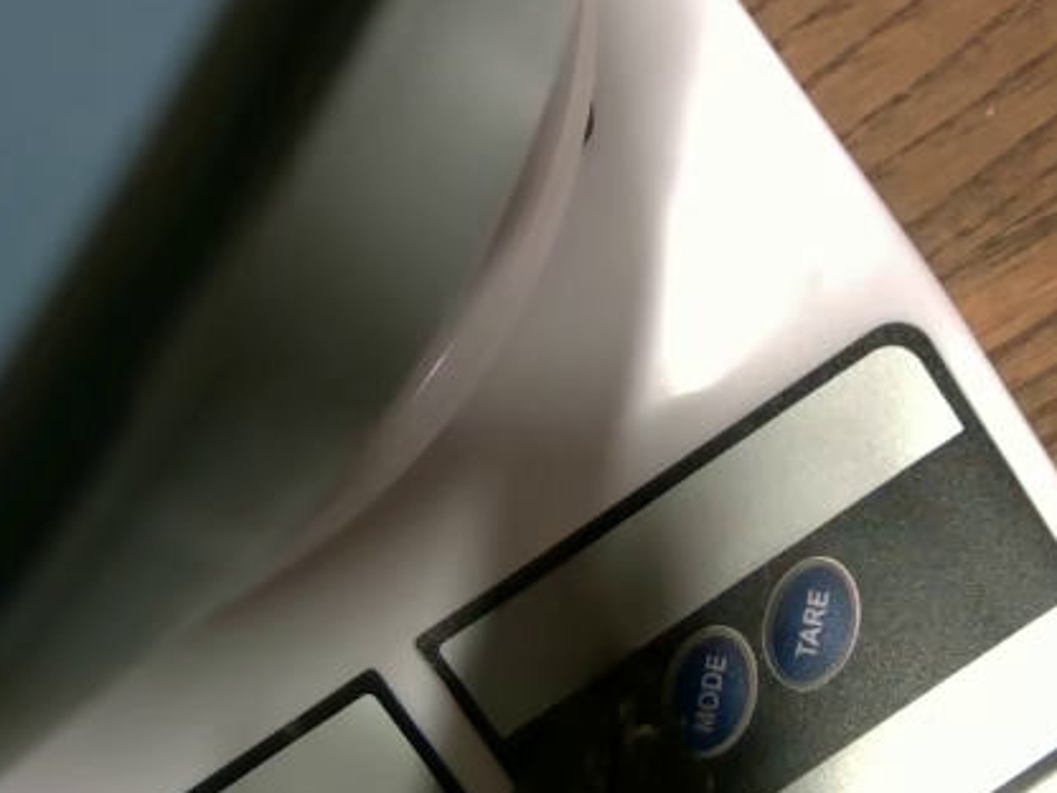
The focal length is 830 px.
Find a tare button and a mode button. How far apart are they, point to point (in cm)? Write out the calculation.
Tare button: pixel (811, 618), depth ≈ 9.6 cm
Mode button: pixel (702, 692), depth ≈ 9.7 cm
Difference in the image plane ≈ 1.5 cm
Depth difference = 9.7 - 9.6 = 0.1 cm
Straight-line distance = √(difference in the image plane² + depth difference²) = √(1.5² + 0.1²) = 1.5 cm
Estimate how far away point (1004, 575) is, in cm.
9.6
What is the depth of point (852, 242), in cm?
9.5
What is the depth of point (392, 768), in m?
0.096
